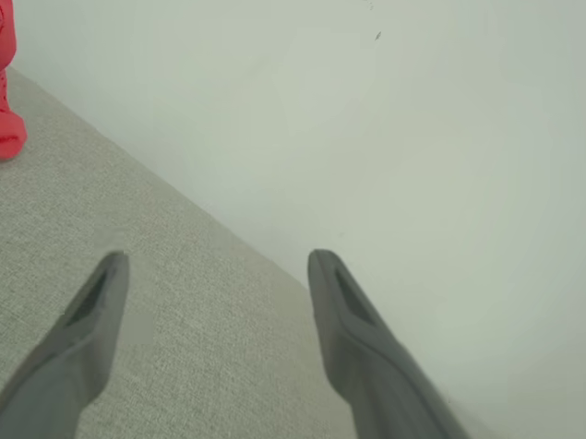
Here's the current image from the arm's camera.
- quick q: the surface at x=289, y=243 under 40 cm from the cam?
- No.
- Give the depth of the surface at x=225, y=326 relative to the camera.
- 31.3 cm or so.
- Depth of the surface at x=564, y=16 from the viewer?
- The surface at x=564, y=16 sits about 56.9 cm away.
- Guess how far the surface at x=477, y=175 is from the lens.
- Maybe 63.2 cm.
- Estimate the distance from the camera to the surface at x=355, y=255.
- It's 66.0 cm away.
